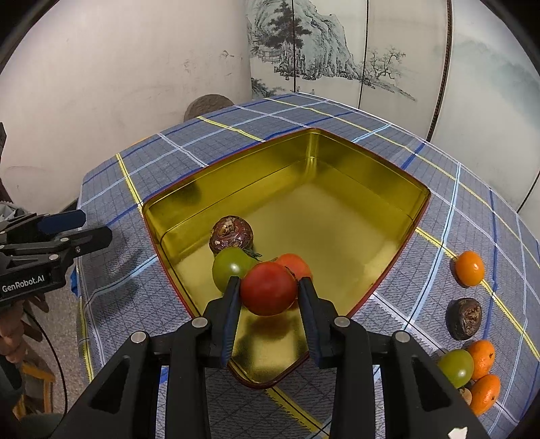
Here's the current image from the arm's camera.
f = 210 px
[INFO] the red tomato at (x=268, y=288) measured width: 30 mm
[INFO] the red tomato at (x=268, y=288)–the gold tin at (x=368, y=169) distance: 199 mm
